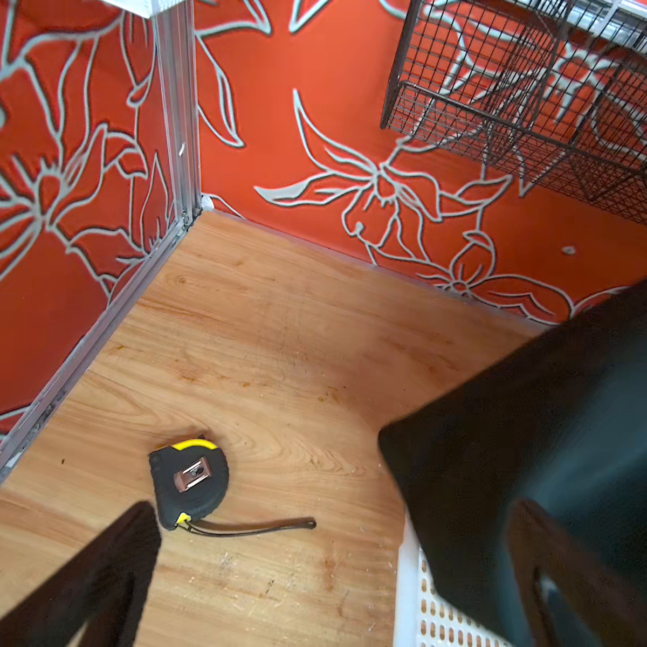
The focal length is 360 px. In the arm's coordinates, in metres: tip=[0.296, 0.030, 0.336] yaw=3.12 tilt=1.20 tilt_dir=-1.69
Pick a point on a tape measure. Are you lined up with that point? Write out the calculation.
Tape measure: pixel (190, 484)
Going straight down, the gripper lands at: (249, 611)
Gap right in the picture: about -0.071 m
Gap up in the picture: about 0.087 m
Picture right, in the arm's axes = (cos(yaw), sin(yaw)) = (cos(3.12), sin(3.12)) = (-1.000, 0.022)
Picture up, in the arm's axes = (-sin(yaw), cos(yaw)) = (-0.022, -1.000)
Move = gap right * picture right + gap up * picture up = -0.071 * (-1.000, 0.022) + 0.087 * (-0.022, -1.000) = (0.069, -0.089) m
New position = tip + move = (0.296, 0.030) + (0.069, -0.089) = (0.365, -0.059) m
Distance to move = sqrt(0.069^2 + (-0.089)^2) = 0.113 m
Lined up (within 0.02 m)? 0.113 >= 0.02, so no
